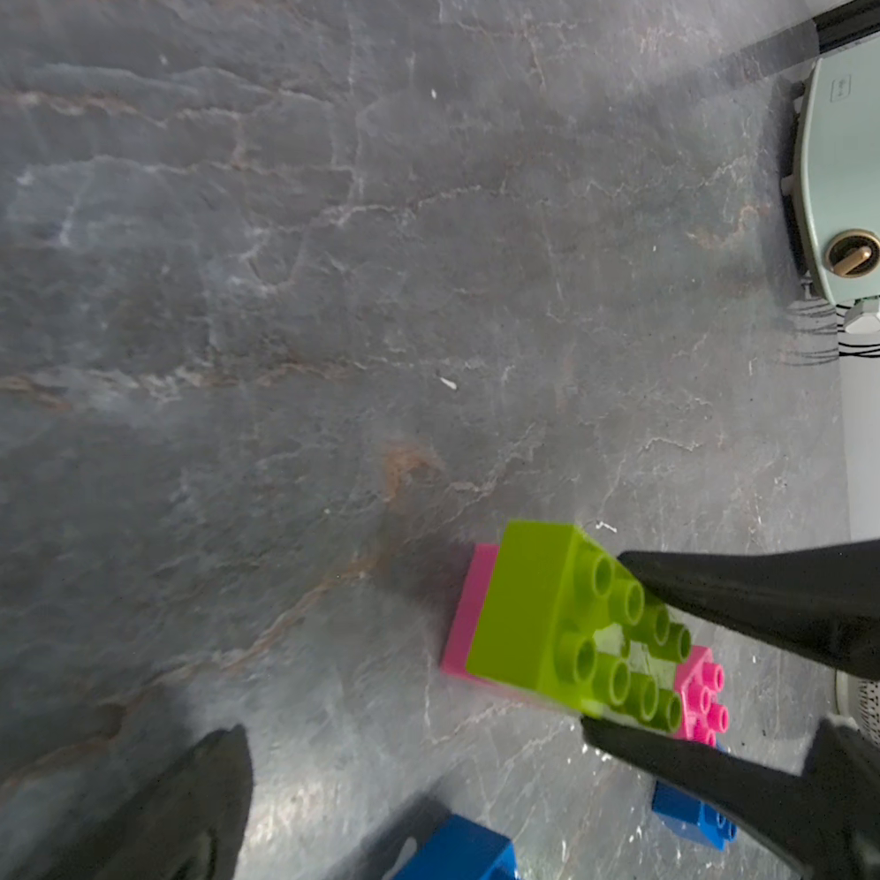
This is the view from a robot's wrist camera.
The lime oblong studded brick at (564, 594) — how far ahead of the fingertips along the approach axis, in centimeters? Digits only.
3.1
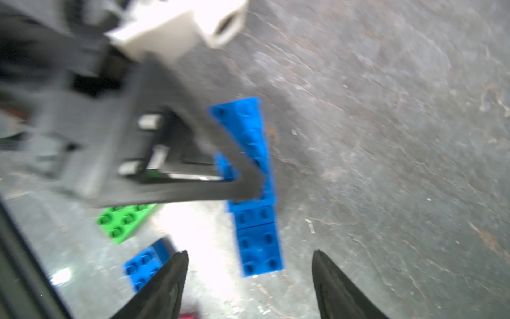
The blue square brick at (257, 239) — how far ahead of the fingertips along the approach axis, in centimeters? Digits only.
2.2
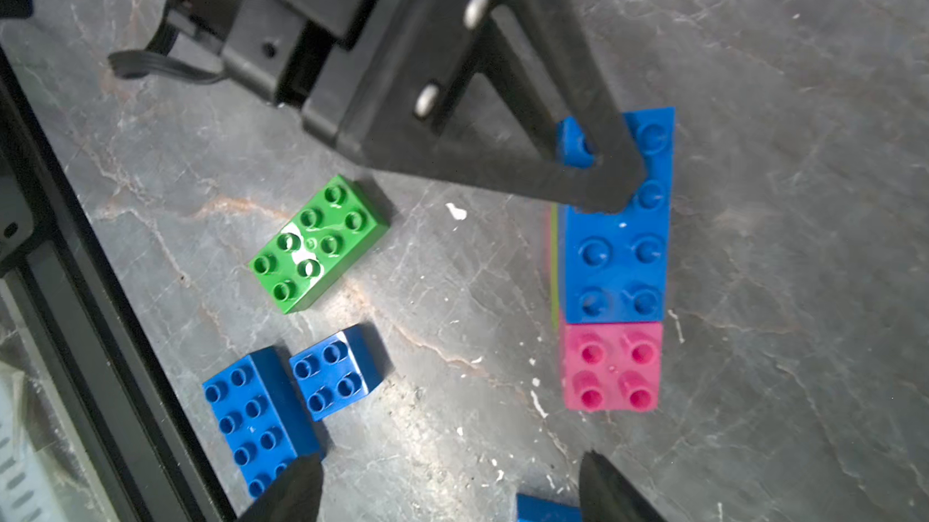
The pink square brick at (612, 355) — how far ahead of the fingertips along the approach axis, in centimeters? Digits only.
3.3
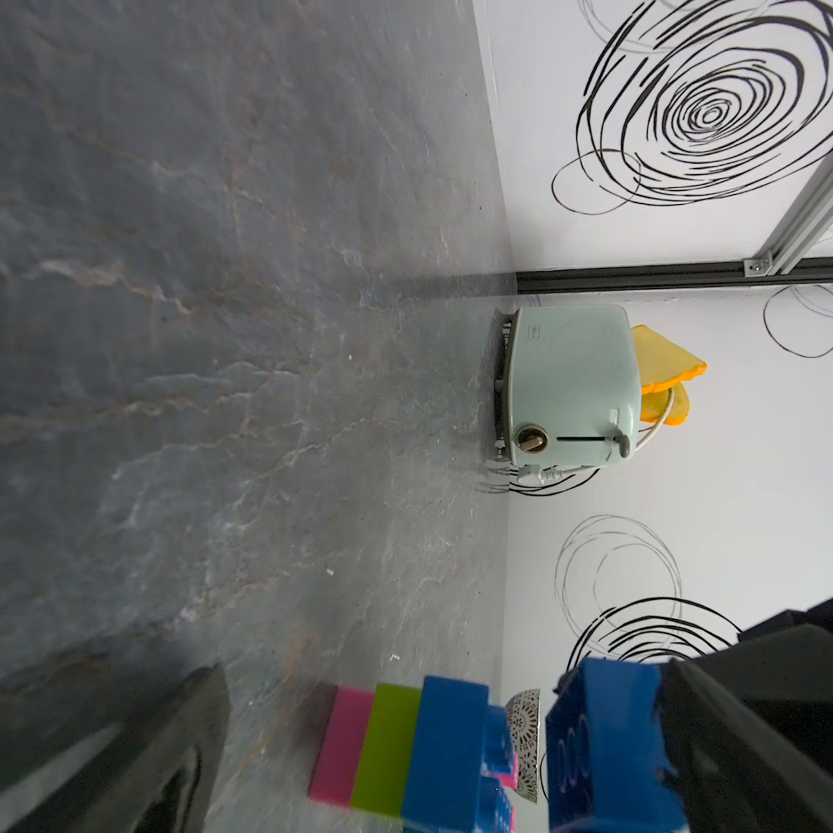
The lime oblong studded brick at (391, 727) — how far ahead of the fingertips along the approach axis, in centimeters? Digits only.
2.8
